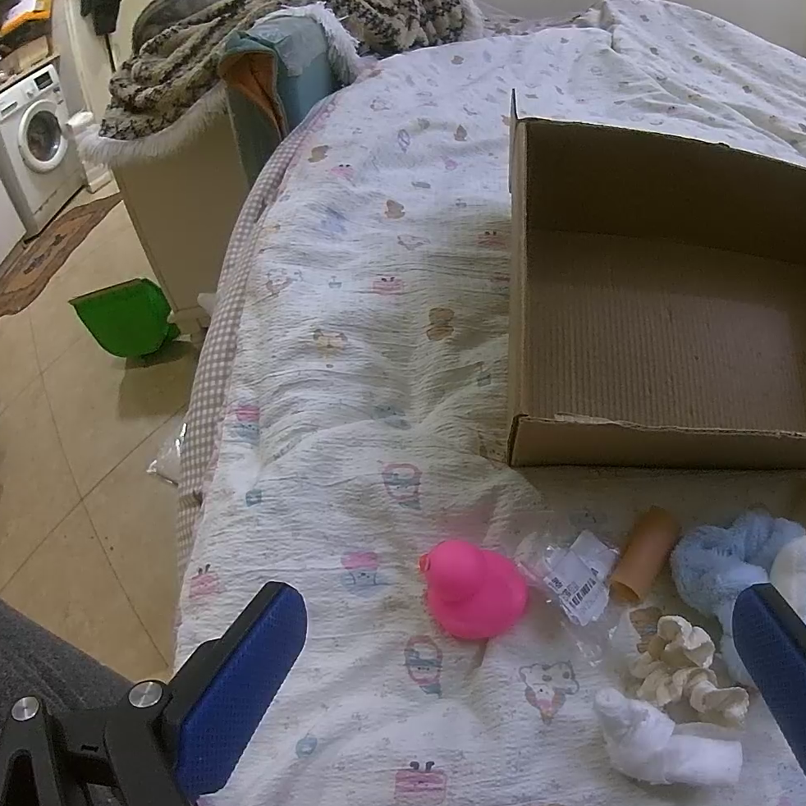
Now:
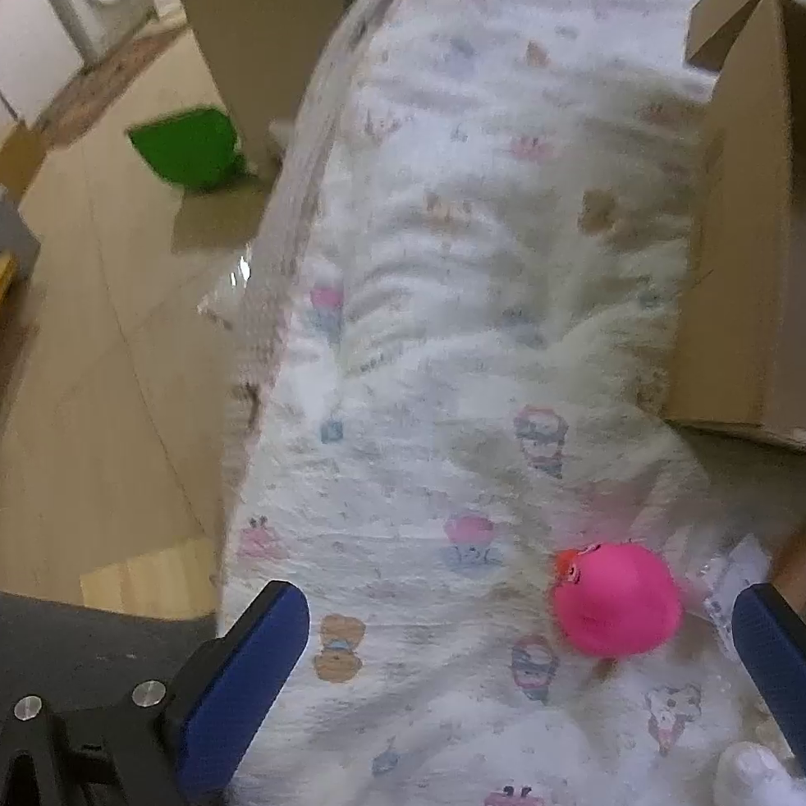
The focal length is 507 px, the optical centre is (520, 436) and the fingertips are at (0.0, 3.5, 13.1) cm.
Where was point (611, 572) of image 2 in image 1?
[455, 559]
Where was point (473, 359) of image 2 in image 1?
[351, 438]
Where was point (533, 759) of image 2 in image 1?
[433, 740]
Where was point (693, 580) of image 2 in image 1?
[537, 568]
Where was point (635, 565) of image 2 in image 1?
[475, 553]
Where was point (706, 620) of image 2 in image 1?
[550, 594]
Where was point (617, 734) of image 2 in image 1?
[499, 705]
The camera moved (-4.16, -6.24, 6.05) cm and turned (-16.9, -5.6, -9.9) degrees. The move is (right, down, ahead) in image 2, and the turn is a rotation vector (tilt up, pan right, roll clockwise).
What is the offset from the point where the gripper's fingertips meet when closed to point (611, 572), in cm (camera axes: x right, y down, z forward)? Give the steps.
In image 1: (455, 559)
Lens distortion: small
With the camera's turn undone = (455, 559) rotated by (16.9, 5.6, 9.9) degrees = (499, 399)
Disparity in y = 399 - 572 = -173 px
Pixels from centre = 399 - 436 = -37 px
Depth = (focal length * move down - pixels from centre * move ahead) / disparity = (507 * (-6.24) - (-37) * 6.05) / (-173) = (-3163.68 - (-223.85)) / (-173) = -2939.83 / (-173) = 17.0 cm
Right of the camera ~ 3.2 cm
Down from the camera ~ 4.7 cm
Offset = (right, down, depth) - fingertips = (3.2, 4.7, 17.0) - (0.0, 3.5, 13.1) = (3.2, 1.2, 3.9) cm
If I closed now, would that point be between the fingertips? no
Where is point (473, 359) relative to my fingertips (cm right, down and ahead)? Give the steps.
In image 1: (351, 438)
Lens distortion: small
With the camera's turn undone = (351, 438) rotated by (16.9, 5.6, 9.9) degrees = (413, 261)
Disparity in y = 261 - 359 = -98 px
Pixels from centre = 261 - 436 = -175 px
Depth = (focal length * move down - pixels from centre * move ahead) / disparity = (507 * (-6.24) - (-175) * 6.05) / (-98) = (-3163.68 - (-1058.75)) / (-98) = -2104.93 / (-98) = 21.5 cm
Right of the camera = (x - centre x) * depth / focal length = (473 - 520) * 21.5 / 507 = -2.0 cm
Down from the camera = (y - centre y) * depth / focal length = (359 - 436) * 21.5 / 507 = -3.3 cm
Offset = (right, down, depth) - fingertips = (-2.0, -3.3, 21.5) - (0.0, 3.5, 13.1) = (-2.0, -6.8, 8.4) cm
If I closed now, would that point be between the fingertips? no
